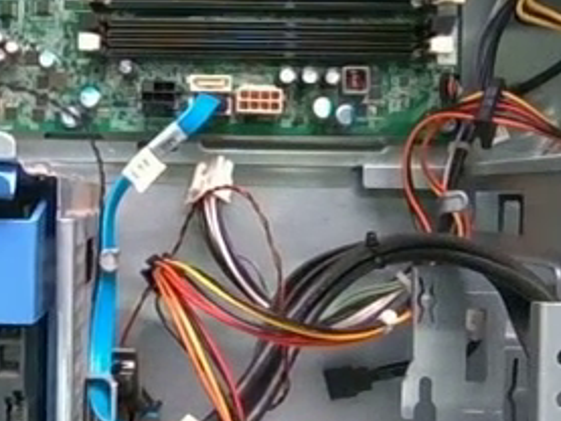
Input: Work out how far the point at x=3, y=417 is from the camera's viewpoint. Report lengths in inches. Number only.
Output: 7.7
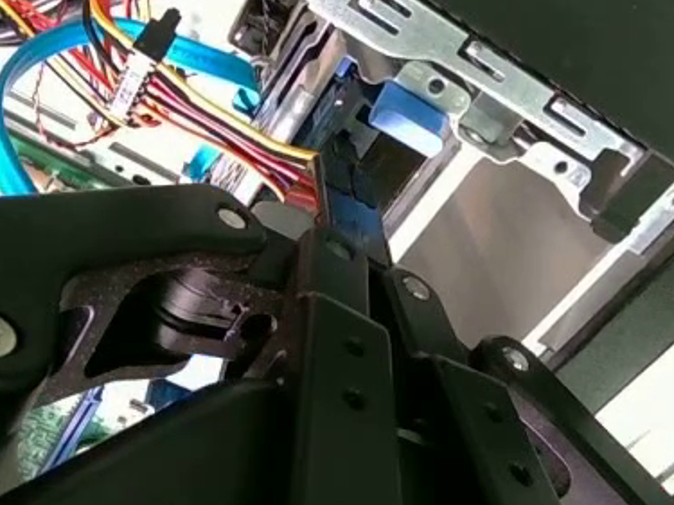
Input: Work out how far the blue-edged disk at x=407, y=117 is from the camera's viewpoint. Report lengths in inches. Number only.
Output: 6.0
